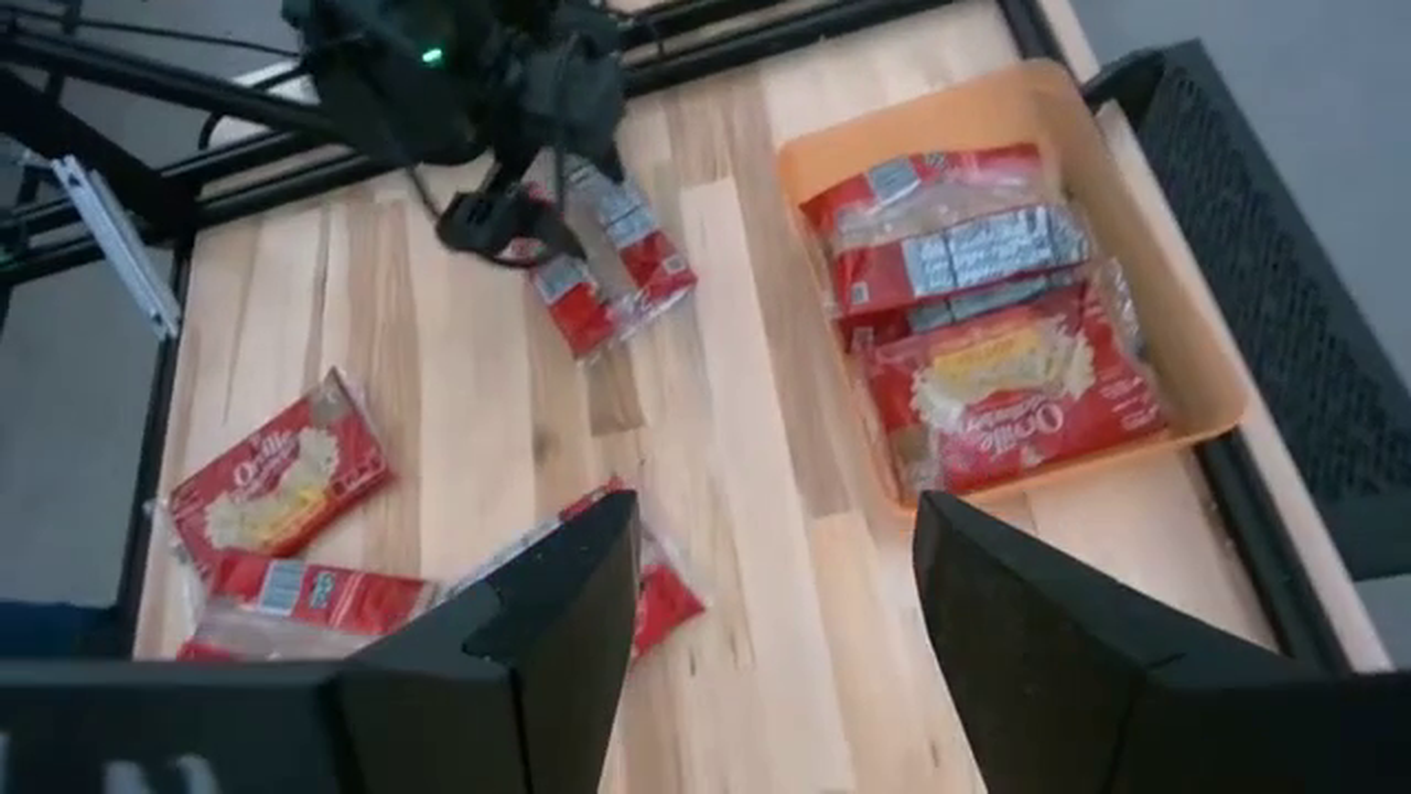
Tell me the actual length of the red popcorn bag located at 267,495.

162 millimeters

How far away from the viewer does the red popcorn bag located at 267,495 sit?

517 millimeters

